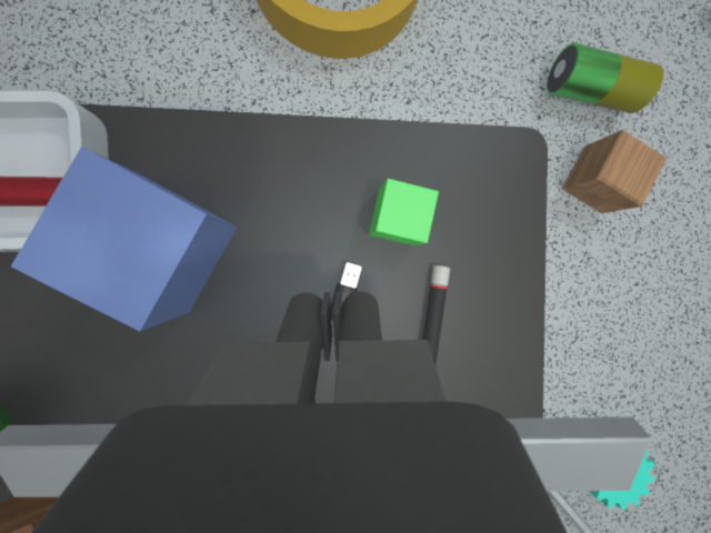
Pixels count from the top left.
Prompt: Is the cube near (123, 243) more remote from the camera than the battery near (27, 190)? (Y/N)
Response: N

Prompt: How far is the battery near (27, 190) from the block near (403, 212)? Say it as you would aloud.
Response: one hundred seventy-nine millimetres

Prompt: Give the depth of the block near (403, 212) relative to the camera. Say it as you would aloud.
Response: one hundred seventy-six millimetres

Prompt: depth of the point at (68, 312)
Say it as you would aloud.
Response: one hundred eighty-six millimetres

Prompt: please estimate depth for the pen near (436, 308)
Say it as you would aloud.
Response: one hundred ninety-six millimetres

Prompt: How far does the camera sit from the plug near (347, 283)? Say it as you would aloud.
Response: one hundred ninety-one millimetres

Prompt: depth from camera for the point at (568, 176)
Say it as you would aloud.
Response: two hundred thirteen millimetres

